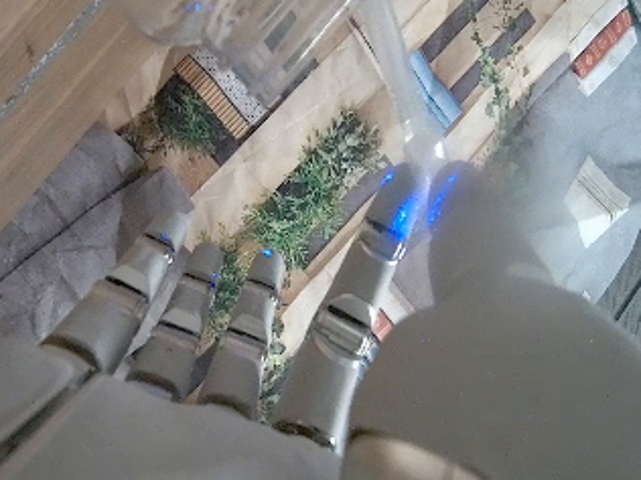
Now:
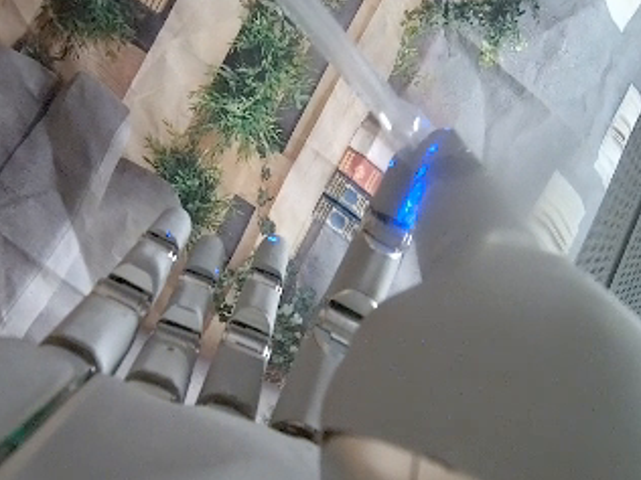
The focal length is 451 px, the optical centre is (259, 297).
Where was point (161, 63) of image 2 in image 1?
[228, 178]
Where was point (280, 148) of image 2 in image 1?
[304, 266]
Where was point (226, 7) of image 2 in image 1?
[289, 148]
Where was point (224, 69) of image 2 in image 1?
[276, 195]
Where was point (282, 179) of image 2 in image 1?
[299, 291]
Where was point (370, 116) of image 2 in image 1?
hidden
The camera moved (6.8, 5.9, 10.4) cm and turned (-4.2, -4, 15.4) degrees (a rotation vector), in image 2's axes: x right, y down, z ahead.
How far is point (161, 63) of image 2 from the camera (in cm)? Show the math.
In image 1: (228, 178)
Lens distortion: small, but non-square pixels can throw off triangulation
Depth: about 51.6 cm
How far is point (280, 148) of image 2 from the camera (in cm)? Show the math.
In image 1: (304, 266)
Lens distortion: small, but non-square pixels can throw off triangulation
Depth: about 57.0 cm
